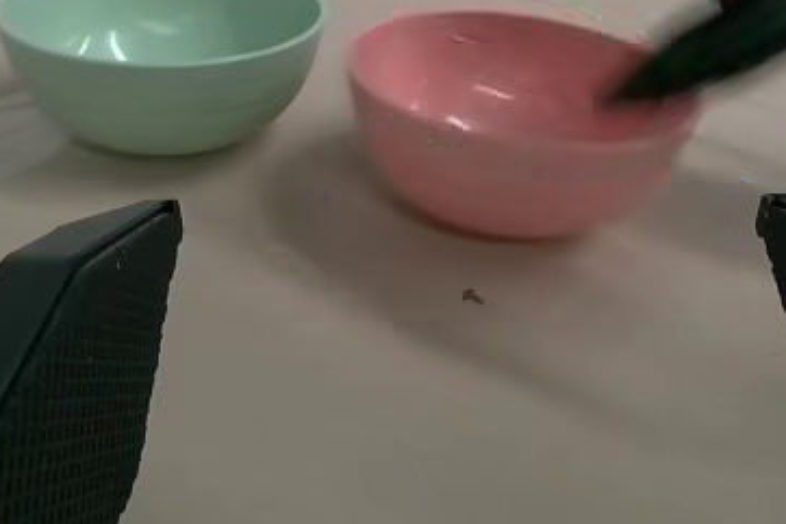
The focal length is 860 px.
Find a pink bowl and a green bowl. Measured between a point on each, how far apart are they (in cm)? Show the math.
Pink bowl: pixel (452, 98), depth ≈ 36.6 cm
Green bowl: pixel (159, 27), depth ≈ 40.8 cm
Gap across the image ≈ 14.2 cm
Depth gap = 40.8 - 36.6 = 4.2 cm
Straight-line distance = √(gap across the image² + depth gap²) = √(14.2² + 4.2²) = 14.8 cm
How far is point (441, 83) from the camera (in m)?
0.366
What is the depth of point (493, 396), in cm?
25.0
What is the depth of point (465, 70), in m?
0.369
